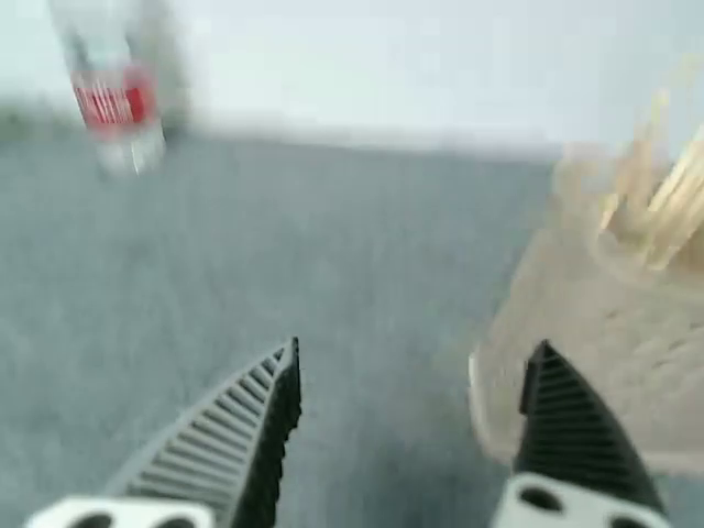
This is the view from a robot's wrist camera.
Query: Report the depth value at the bottle at [109, 100]. No need to be exact. Spell it out.
Result: seventeen inches
Query: Depth to pixel [419, 284], please. No need to be exact. Spell it out.
Result: fifteen inches
Query: What's the range from the camera to pixel [449, 43]? No need to be exact. Spell it out.
Result: seventeen inches
Query: Could you estimate how far pixel [503, 444] is from the camera? No need to be exact. Spell it out.
Result: eleven inches
Query: Distance between the bottle at [109, 100] and pixel [449, 43] please
No need to be exact. Spell it out.
Result: twelve inches
